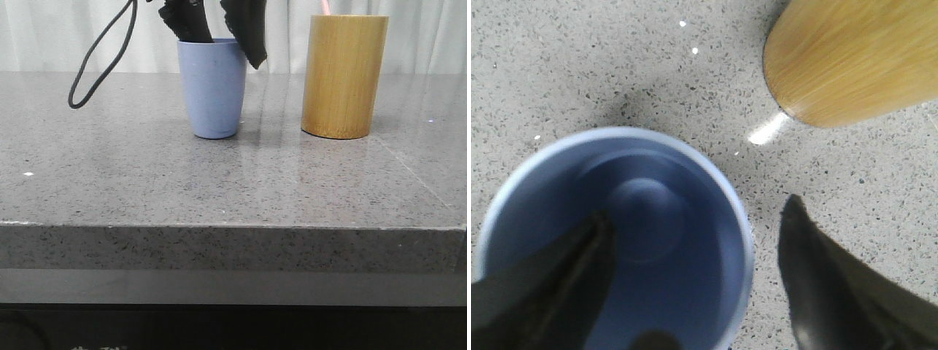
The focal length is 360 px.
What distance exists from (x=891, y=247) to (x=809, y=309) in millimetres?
157

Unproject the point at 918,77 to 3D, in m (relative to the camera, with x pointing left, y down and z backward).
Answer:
(-0.074, -0.028, -0.125)

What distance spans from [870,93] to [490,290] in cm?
14.6

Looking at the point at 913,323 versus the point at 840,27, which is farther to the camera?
the point at 840,27

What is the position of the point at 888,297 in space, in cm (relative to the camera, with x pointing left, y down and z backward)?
(-3.7, 2.8, -7.3)

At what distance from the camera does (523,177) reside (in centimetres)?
10.4

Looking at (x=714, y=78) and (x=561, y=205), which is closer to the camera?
(x=561, y=205)

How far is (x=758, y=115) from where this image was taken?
0.218 metres

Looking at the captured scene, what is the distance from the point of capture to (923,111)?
23.1cm

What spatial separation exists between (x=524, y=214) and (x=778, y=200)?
144 millimetres

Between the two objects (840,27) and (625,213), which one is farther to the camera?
(625,213)

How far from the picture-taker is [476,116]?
7.90 inches

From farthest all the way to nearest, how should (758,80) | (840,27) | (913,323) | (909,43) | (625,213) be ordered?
(758,80) > (625,213) > (840,27) > (909,43) > (913,323)

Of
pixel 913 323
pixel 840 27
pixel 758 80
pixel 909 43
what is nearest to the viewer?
pixel 913 323

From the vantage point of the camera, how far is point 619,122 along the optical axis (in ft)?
0.686

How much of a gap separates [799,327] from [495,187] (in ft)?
0.579

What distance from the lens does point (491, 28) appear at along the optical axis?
20.5 cm

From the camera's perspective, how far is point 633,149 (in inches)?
5.39

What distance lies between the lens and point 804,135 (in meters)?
0.221

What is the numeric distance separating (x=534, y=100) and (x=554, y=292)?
155 millimetres

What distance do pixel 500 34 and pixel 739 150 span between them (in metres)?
0.153

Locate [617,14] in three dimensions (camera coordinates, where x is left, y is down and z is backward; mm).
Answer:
(52, -86, -213)

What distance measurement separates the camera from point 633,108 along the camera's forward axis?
21.1 centimetres
